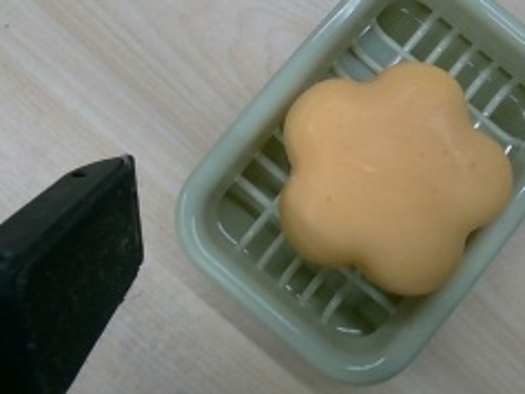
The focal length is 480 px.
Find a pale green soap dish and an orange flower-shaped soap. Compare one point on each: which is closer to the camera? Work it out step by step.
Pale green soap dish: pixel (415, 14), depth ≈ 16.7 cm
Orange flower-shaped soap: pixel (399, 182), depth ≈ 12.6 cm
Depths: 12.6 < 16.7
Closer to the camera: orange flower-shaped soap
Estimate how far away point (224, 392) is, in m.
0.165
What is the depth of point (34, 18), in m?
0.177
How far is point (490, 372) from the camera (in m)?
0.170
